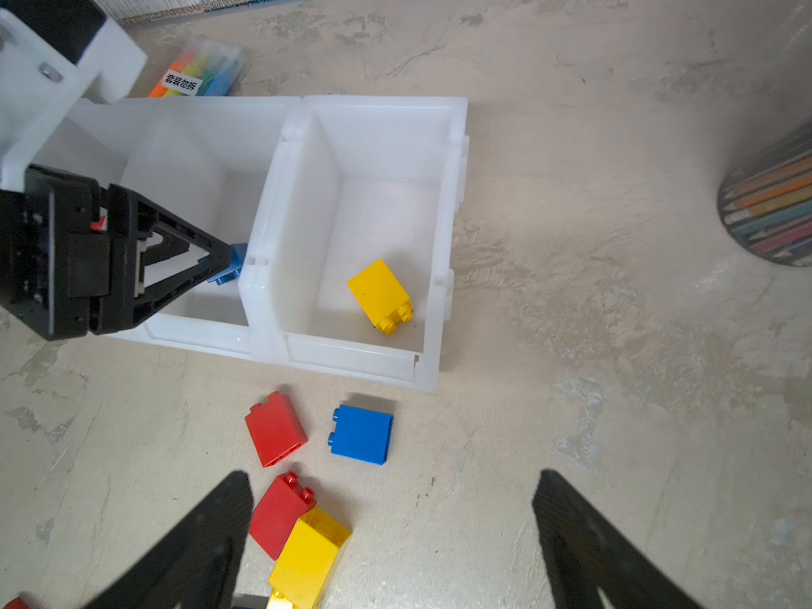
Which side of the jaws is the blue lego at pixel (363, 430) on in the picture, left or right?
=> left
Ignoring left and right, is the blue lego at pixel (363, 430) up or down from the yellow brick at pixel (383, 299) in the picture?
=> down
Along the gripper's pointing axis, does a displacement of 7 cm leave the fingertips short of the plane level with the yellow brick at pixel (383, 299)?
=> Yes.
